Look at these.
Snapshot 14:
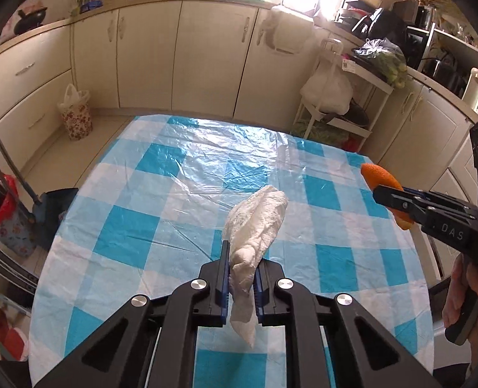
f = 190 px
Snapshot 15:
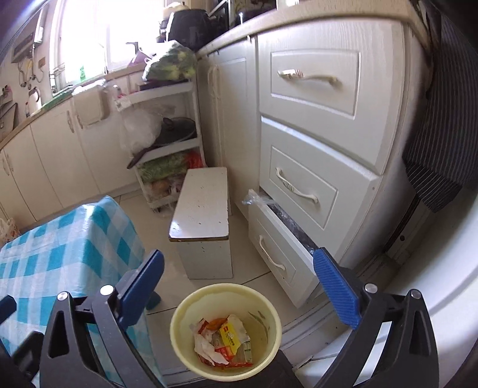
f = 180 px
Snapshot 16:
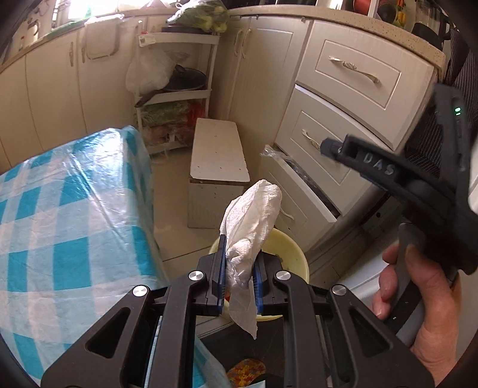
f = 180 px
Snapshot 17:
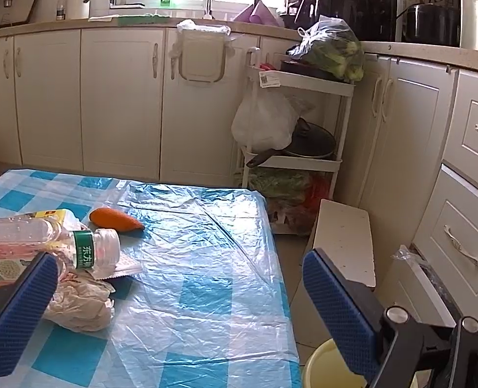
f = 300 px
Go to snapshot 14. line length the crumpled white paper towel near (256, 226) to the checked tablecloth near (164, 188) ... 139 mm
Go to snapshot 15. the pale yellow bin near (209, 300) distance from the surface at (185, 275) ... 312 mm
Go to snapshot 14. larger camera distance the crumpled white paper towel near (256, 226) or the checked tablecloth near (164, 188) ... The checked tablecloth
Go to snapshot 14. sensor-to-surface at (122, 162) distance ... 216 mm
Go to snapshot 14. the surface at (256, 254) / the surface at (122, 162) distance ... 213 mm
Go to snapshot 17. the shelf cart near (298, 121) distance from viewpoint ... 1079 mm
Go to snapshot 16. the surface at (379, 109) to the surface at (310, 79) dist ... 210 mm
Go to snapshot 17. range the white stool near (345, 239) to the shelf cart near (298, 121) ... 497 mm
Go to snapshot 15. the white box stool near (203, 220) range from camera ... 522 mm
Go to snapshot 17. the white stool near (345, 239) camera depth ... 765 mm
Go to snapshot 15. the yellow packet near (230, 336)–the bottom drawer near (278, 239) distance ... 286 mm
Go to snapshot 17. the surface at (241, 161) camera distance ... 1220 mm
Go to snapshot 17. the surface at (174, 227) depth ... 423 mm
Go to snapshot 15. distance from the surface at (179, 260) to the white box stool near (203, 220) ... 308 mm
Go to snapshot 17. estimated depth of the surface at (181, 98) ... 1146 mm
